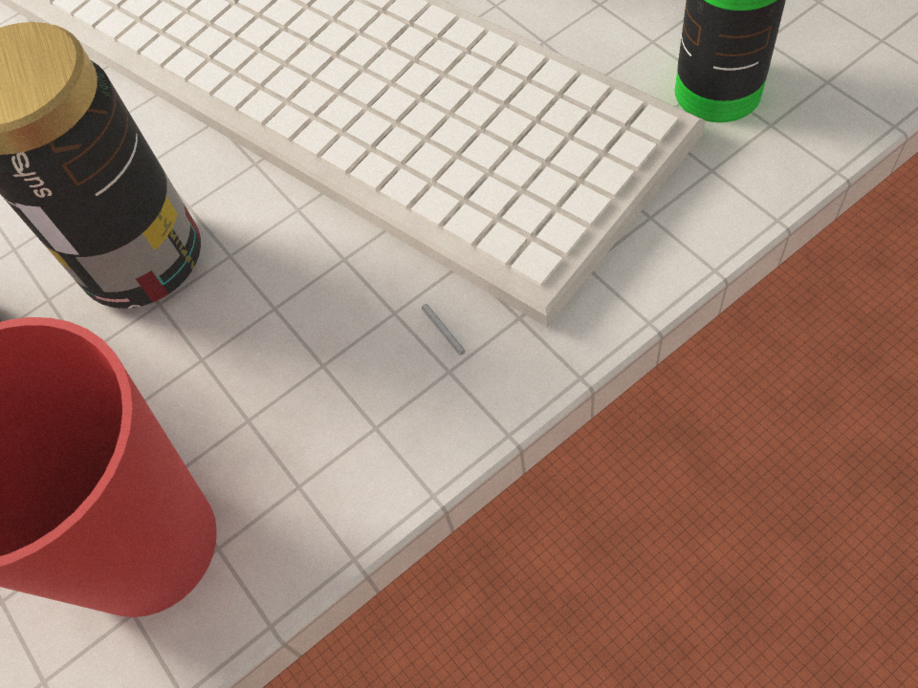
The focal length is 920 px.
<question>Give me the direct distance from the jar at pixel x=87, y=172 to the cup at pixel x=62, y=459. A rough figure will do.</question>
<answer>11 cm</answer>
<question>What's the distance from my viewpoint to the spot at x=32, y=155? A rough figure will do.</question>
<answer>34 cm</answer>
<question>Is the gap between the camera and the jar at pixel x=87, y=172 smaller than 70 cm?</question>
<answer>yep</answer>
